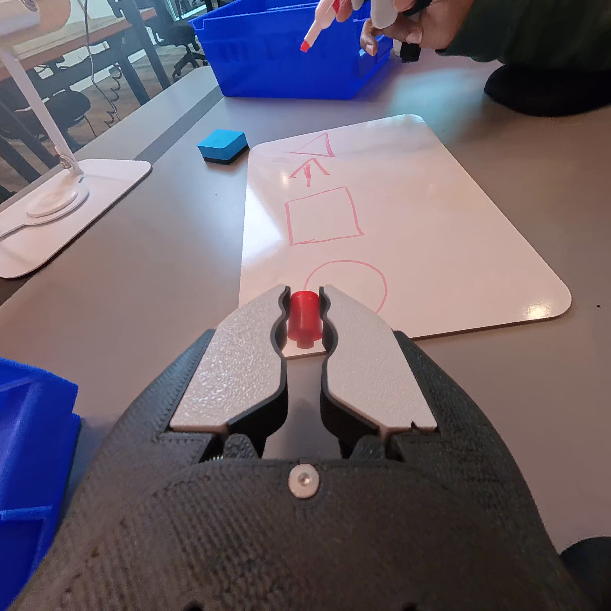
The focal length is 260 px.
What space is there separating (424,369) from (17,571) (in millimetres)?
185

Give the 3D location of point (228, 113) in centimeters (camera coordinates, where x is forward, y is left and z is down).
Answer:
(44.8, 13.5, -33.6)

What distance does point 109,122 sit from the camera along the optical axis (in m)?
2.736

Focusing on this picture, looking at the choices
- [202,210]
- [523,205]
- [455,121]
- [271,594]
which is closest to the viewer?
[271,594]

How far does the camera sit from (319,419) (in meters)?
0.152

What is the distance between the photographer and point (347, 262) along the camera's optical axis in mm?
216

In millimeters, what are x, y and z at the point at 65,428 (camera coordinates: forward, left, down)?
(147, 138, 71)

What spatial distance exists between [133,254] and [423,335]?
282mm

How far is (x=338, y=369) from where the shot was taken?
0.259ft

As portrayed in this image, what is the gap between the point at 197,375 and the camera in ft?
0.251

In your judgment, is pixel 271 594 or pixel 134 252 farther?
pixel 134 252

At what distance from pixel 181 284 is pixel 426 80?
19.06 inches

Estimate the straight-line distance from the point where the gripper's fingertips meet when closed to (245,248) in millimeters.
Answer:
124

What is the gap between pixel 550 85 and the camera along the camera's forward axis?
0.968 feet

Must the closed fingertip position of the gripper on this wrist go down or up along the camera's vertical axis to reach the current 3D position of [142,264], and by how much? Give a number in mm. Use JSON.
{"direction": "up", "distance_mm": 32}

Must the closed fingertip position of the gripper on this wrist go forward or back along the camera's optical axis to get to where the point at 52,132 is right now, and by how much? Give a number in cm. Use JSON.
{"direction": "forward", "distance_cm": 18.8}

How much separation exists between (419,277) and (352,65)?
0.358 m

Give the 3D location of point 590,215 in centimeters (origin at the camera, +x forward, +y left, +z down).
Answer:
(20.7, -23.0, -7.3)

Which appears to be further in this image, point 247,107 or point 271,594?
point 247,107

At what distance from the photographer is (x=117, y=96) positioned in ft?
10.065

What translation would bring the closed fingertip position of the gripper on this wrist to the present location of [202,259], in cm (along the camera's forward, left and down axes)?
(10.0, 9.8, -3.5)

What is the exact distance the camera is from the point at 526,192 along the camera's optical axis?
0.232 m

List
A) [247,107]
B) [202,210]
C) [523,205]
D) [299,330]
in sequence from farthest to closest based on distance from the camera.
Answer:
[247,107], [202,210], [523,205], [299,330]

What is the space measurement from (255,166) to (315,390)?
29.3 centimetres

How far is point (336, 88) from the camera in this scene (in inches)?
15.58

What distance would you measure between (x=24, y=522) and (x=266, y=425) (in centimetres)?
13.6

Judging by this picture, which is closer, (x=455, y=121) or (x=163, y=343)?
(x=163, y=343)
